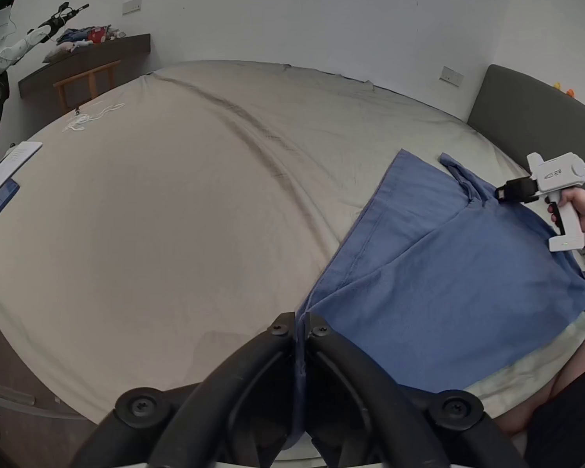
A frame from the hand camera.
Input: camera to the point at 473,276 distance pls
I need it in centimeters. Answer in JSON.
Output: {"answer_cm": 20.8}
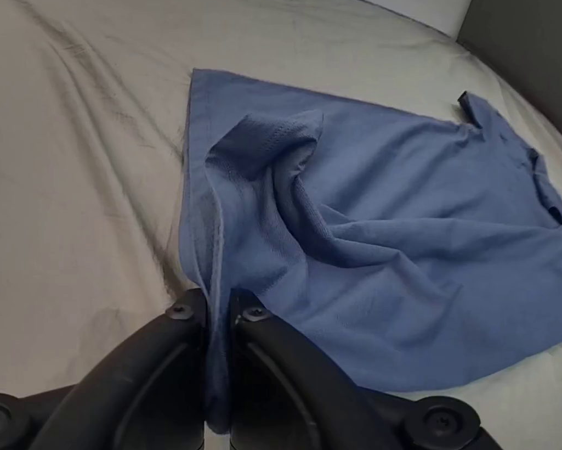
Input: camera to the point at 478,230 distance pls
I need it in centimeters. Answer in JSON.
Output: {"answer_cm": 26.8}
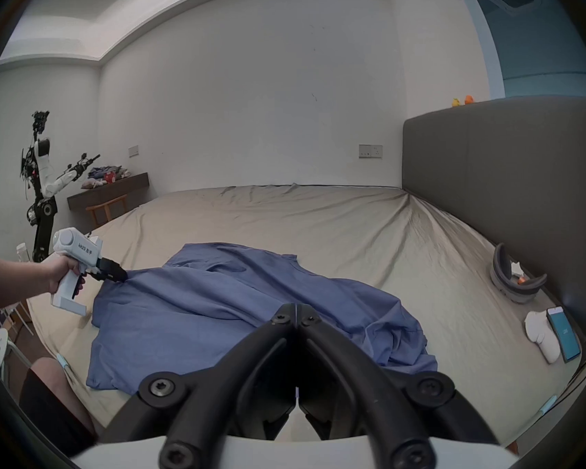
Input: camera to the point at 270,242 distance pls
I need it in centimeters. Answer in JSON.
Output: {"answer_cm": 58.9}
